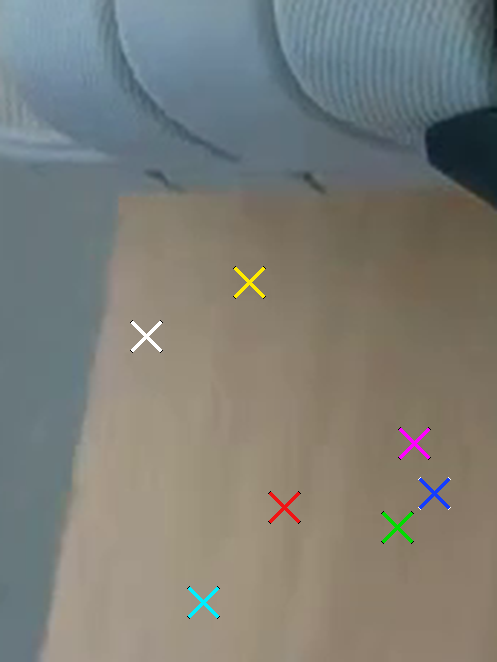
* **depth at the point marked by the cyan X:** 0.27 m.
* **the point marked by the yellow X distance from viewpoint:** 0.28 m.
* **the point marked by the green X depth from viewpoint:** 0.25 m.
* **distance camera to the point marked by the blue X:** 0.24 m.
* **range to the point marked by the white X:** 0.29 m.
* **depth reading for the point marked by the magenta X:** 0.25 m.
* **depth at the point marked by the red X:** 0.26 m.
